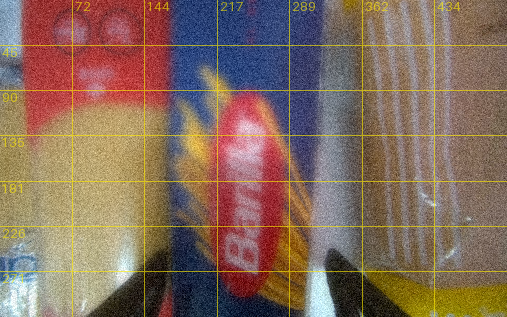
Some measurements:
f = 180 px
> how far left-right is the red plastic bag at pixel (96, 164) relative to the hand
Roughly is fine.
8 centimetres left
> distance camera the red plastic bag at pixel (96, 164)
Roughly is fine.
~9 centimetres
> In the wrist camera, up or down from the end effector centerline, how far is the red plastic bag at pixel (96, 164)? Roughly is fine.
4 centimetres up
